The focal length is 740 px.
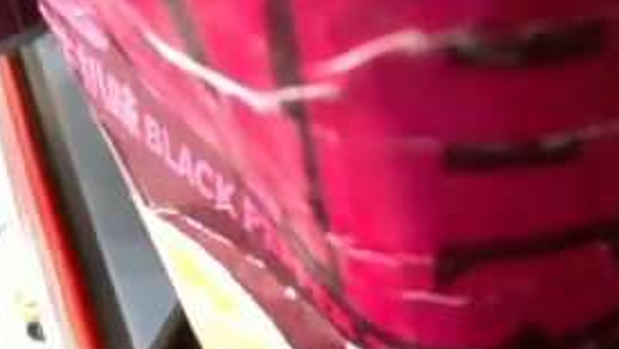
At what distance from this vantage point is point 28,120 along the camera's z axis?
23.9 cm

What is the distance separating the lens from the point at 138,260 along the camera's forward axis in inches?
7.78

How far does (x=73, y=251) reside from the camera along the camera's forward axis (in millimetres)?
204

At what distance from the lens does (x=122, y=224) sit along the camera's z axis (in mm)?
207
